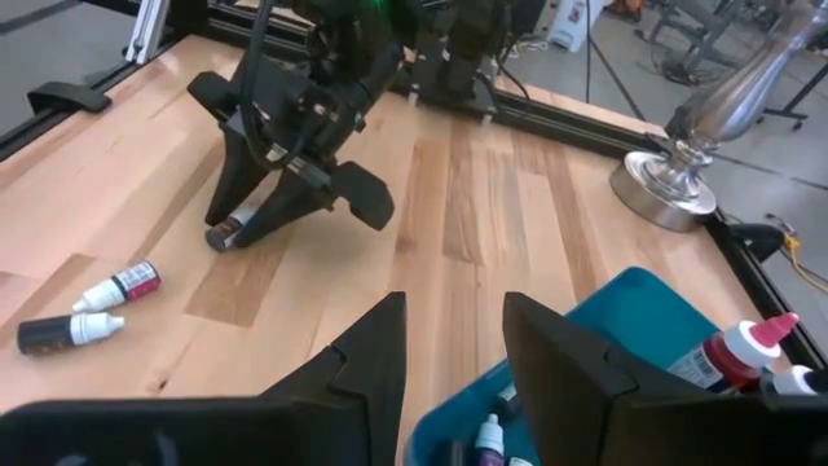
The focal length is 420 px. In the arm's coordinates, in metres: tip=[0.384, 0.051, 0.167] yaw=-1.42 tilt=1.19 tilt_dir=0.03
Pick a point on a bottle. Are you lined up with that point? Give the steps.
Bottle: at (719, 366)
Where the gripper would land, going straight down: below the image
Error right in the image ≈ 0.232 m
Error up in the image ≈ 0.075 m
Image right, in the arm's axes = (cos(yaw), sin(yaw)) = (cos(-1.42), sin(-1.42)) = (0.150, -0.989)
Image up, in the arm's axes = (-sin(yaw), cos(yaw)) = (0.989, 0.150)
Move = error right × image right + error up × image up = 0.232 × (0.150, -0.989) + 0.075 × (0.989, 0.150) = (0.109, -0.218) m
Goal = tip + move = (0.384, 0.051) + (0.109, -0.218) = (0.493, -0.167) m
Distance to move = √(0.109² + (-0.218)²) = 0.244 m
Lined up (within 0.02 m)? 0.244 ≥ 0.02, so no
